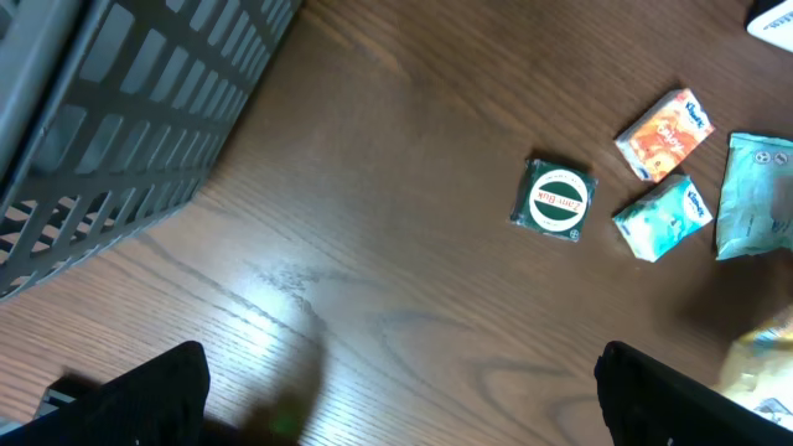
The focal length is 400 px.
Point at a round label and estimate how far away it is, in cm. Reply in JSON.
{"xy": [560, 193], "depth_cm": 36.3}
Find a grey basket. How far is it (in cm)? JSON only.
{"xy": [146, 86], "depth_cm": 17.1}
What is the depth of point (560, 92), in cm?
37.8
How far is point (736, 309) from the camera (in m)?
0.423
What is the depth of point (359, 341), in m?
0.391
